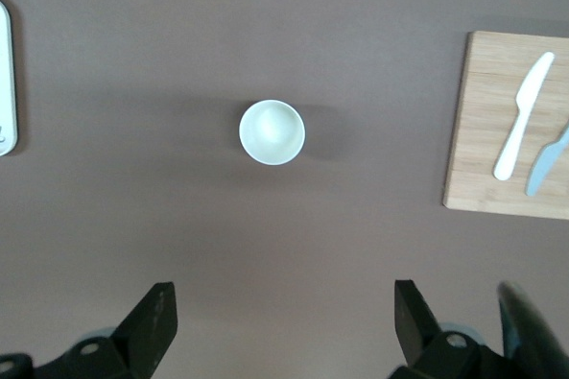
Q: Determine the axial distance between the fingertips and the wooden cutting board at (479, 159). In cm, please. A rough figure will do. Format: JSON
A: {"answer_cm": 33}
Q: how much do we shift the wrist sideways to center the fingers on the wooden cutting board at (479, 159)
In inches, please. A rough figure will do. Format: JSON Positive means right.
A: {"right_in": 9}
